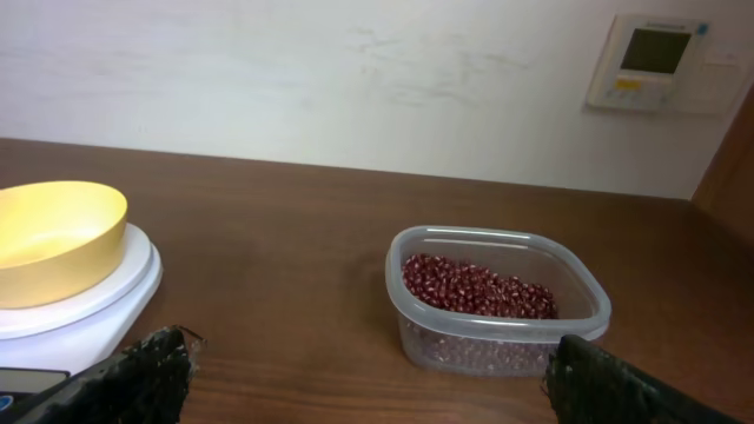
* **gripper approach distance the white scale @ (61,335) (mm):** 131
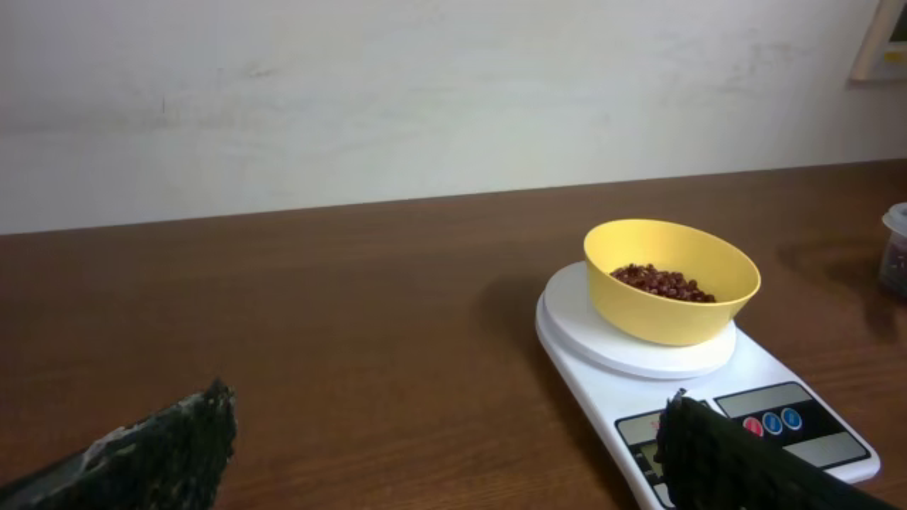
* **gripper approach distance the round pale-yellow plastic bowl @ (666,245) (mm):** 278
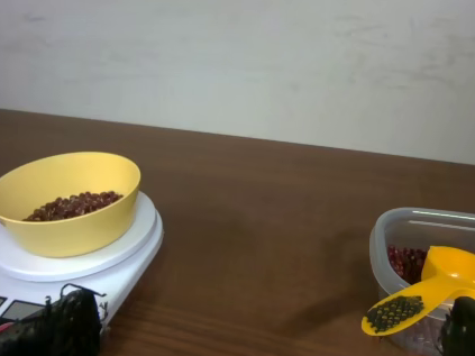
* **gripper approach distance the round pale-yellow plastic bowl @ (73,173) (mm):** 262
